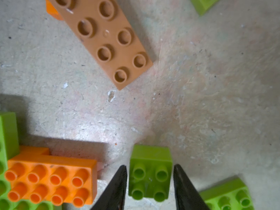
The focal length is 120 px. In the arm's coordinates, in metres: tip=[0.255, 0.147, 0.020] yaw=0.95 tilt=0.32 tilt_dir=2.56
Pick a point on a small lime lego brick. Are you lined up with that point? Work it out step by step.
Small lime lego brick: at (150, 182)
Going straight down, the gripper lands at: (150, 171)
Error right in the image ≈ 0.001 m
Error up in the image ≈ -0.001 m
Image right, in the arm's axes = (cos(yaw), sin(yaw)) = (cos(0.95), sin(0.95)) = (0.582, 0.813)
Image up, in the arm's axes = (-sin(yaw), cos(yaw)) = (-0.813, 0.582)
Move = error right × image right + error up × image up = 0.001 × (0.582, 0.813) + (-0.001) × (-0.813, 0.582) = (0.001, 0.000) m
Goal = tip + move = (0.255, 0.147) + (0.001, 0.000) = (0.256, 0.147) m
Length of the move = √(0.001² + 0.000²) = 0.001 m
Lined up (within 0.02 m)? 0.001 < 0.02, so yes
